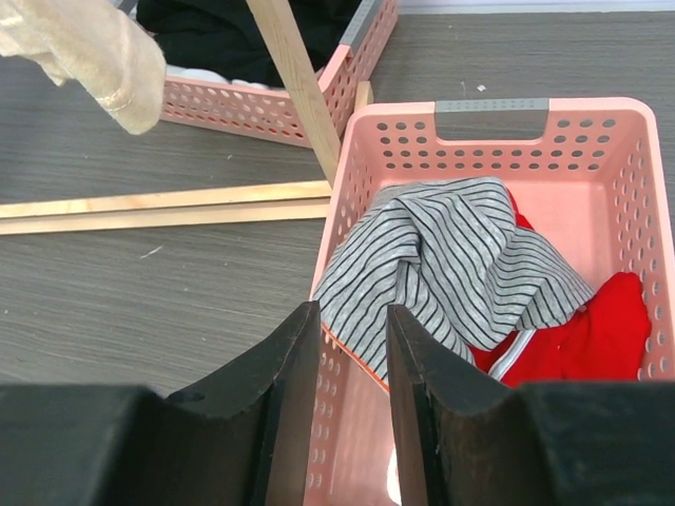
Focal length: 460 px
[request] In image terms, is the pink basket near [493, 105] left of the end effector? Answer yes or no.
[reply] no
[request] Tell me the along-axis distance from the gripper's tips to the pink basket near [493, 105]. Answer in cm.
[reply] 21.2 centimetres
